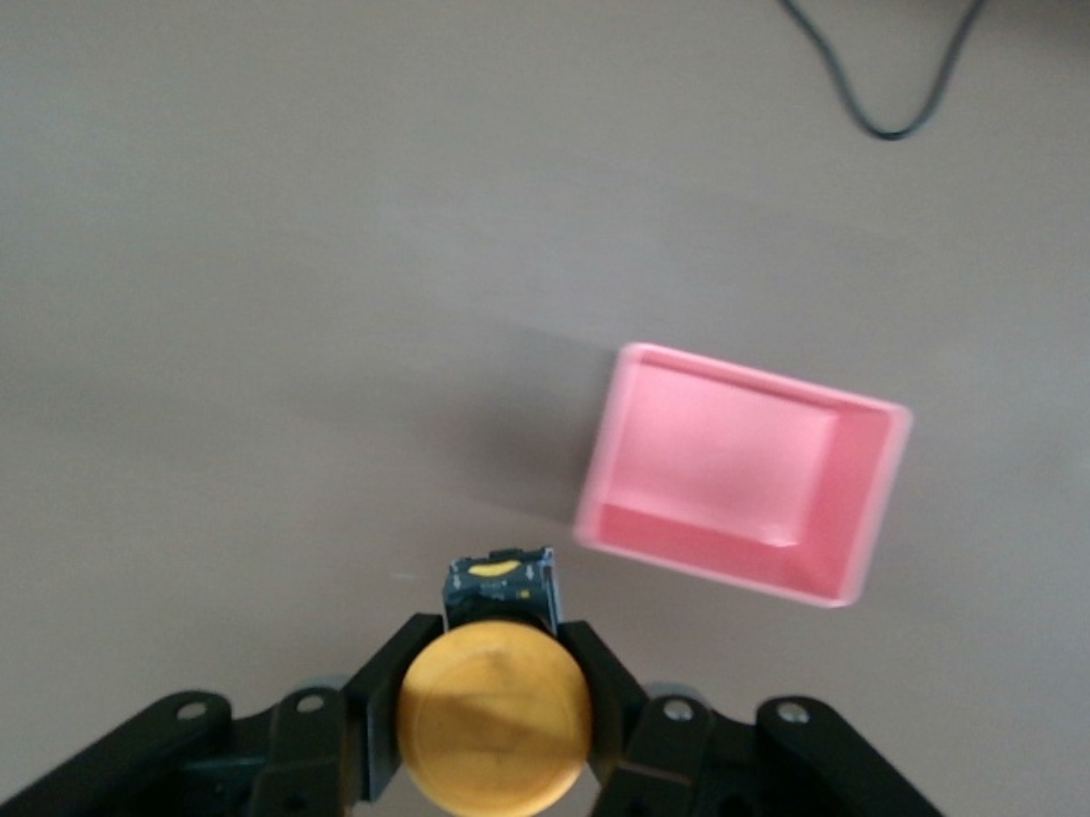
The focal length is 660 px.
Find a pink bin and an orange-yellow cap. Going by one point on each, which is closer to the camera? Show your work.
Pink bin: pixel (740, 496), depth ≈ 40.1 cm
Orange-yellow cap: pixel (494, 715), depth ≈ 12.5 cm
Compare the depths: 12.5 < 40.1
Closer: orange-yellow cap
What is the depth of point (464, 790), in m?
0.12
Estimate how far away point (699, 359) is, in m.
0.35
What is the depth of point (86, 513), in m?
0.42
